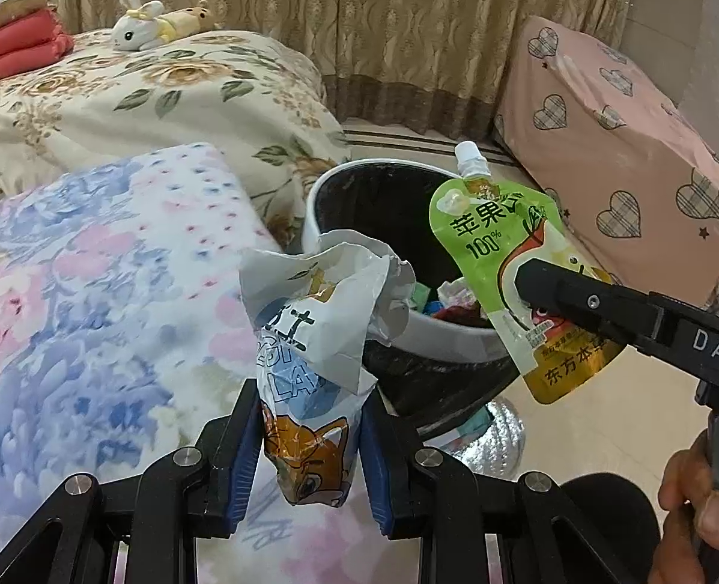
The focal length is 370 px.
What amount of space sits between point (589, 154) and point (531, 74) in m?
0.536

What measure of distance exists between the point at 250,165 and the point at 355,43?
129.3 centimetres

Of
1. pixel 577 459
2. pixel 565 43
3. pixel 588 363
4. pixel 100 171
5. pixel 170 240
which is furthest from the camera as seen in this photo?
pixel 565 43

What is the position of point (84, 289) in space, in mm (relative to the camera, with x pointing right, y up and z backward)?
(-191, 2, -208)

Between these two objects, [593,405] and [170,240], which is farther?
[593,405]

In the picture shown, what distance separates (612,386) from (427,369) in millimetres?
998

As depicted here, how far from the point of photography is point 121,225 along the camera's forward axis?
0.261 meters

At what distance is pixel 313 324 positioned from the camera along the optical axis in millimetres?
87

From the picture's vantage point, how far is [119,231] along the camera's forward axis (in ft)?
0.840

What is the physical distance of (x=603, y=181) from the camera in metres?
1.184

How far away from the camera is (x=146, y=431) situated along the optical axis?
157 millimetres

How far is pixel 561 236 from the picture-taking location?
149 millimetres

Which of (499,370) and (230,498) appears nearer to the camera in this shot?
(230,498)

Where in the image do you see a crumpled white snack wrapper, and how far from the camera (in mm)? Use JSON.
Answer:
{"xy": [318, 345], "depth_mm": 87}

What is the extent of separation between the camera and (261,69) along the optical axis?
636 millimetres

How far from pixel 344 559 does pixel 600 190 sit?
5.060ft

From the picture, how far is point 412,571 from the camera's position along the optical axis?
0.444ft

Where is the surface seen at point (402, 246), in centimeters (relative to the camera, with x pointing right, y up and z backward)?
(4.5, 4.6, -37.9)

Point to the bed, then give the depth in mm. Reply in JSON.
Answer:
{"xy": [24, 321], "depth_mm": 177}

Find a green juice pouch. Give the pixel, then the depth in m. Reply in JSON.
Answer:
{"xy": [498, 243], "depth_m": 0.168}
